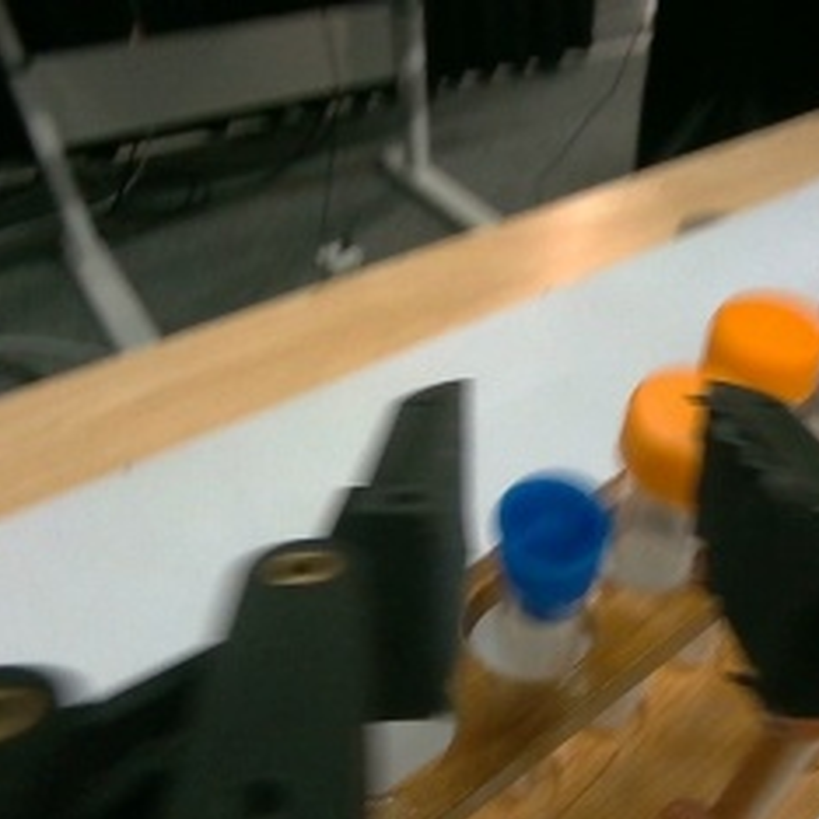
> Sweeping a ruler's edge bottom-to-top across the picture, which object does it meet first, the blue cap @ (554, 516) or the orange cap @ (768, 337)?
The blue cap
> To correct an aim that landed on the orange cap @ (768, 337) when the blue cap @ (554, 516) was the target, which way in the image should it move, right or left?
Left
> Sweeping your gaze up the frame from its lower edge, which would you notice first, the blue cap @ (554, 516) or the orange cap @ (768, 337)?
The blue cap
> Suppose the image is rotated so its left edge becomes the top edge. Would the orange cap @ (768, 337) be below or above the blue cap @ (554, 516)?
Below
